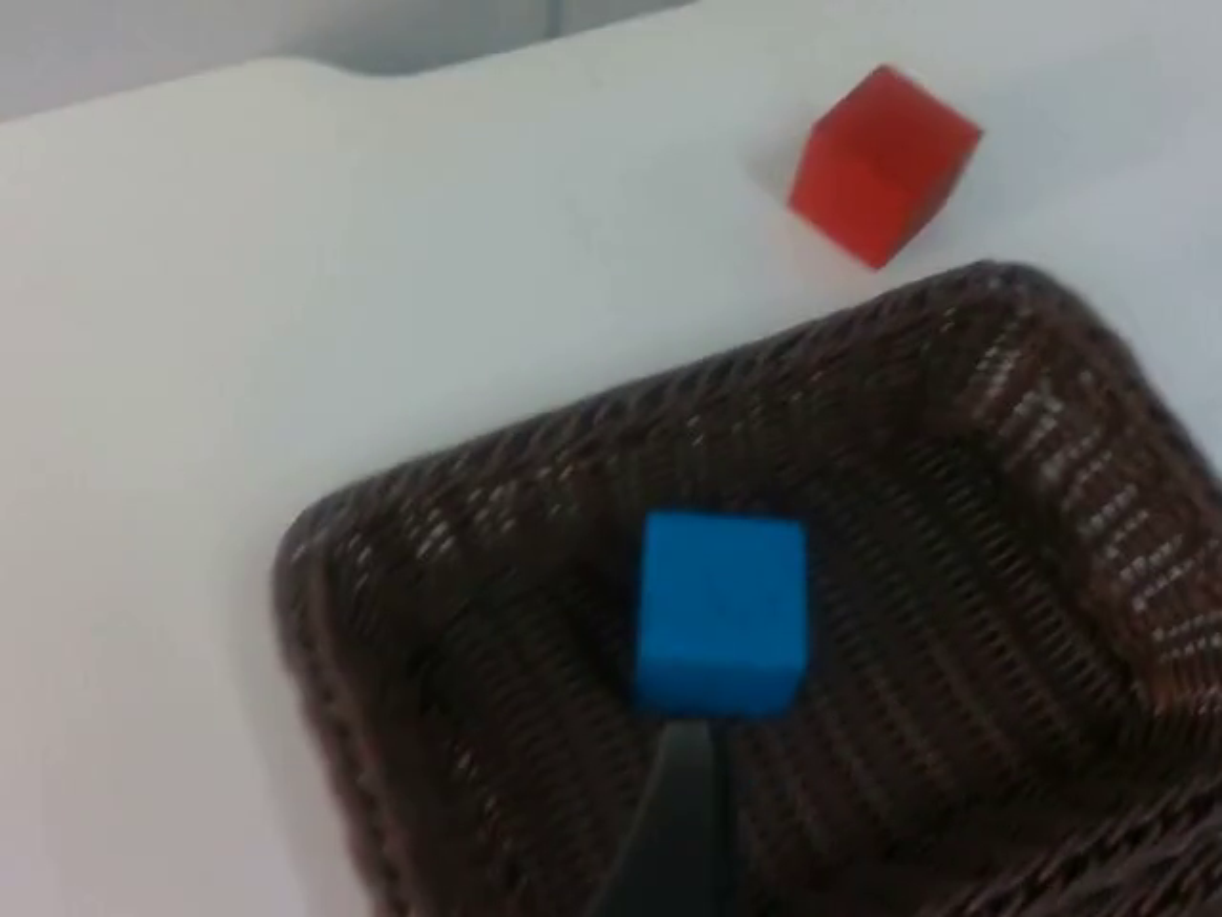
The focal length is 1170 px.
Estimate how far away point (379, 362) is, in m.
0.450
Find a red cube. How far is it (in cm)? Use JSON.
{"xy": [884, 157], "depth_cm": 45.0}
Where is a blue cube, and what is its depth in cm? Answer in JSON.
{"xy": [722, 631], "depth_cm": 34.3}
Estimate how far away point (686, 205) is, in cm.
49.3
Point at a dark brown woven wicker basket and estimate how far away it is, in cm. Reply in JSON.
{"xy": [999, 744], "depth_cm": 39.1}
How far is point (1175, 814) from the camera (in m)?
0.335
